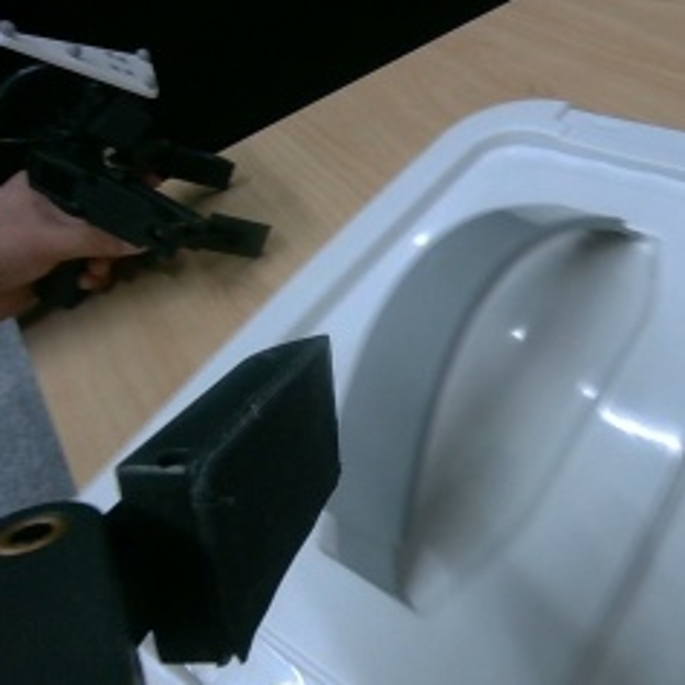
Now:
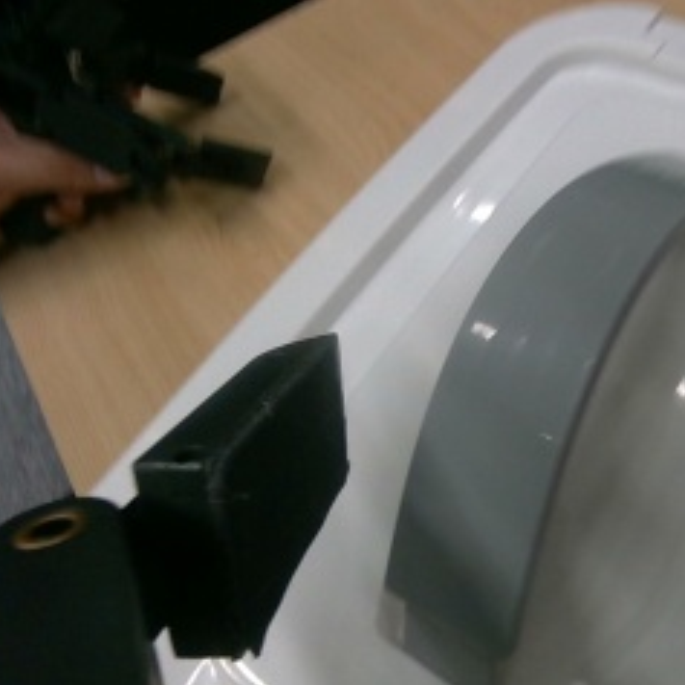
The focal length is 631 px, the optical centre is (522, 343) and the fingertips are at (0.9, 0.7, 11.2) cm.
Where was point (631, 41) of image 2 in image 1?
[545, 126]
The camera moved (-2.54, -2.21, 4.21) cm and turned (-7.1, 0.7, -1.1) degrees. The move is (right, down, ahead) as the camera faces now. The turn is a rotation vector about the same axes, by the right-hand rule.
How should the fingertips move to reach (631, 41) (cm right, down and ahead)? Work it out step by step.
Match in image 1: (545, 126)
Lens distortion: small
Without the rotation = (545, 126) rotated by (7.1, -0.7, 1.1) degrees = (543, 35)
Parallax in x = 543 − 631 = -88 px
Pixels from centre = 543 − 522 = 21 px
Depth = (focal length × move right − pixels from centre × move ahead) / parallax = (631 × (-2.54) − 21 × 4.21) / (-88) = (-1602.74 − 88.41) / (-88) = -1691.15 / (-88) = 19.2 cm
Right of the camera = (x − centre x) × depth / focal length = (631 − 522) × 19.2 / 631 = 3.3 cm
Down from the camera = (y − centre y) × depth / focal length = (41 − 343) × 19.2 / 631 = -9.2 cm
Offset = (right, down, depth) − fingertips = (3.3, -9.2, 19.2) − (0.9, 0.7, 11.2) = (2.4, -9.9, 8.0) cm
Between the fingers? no
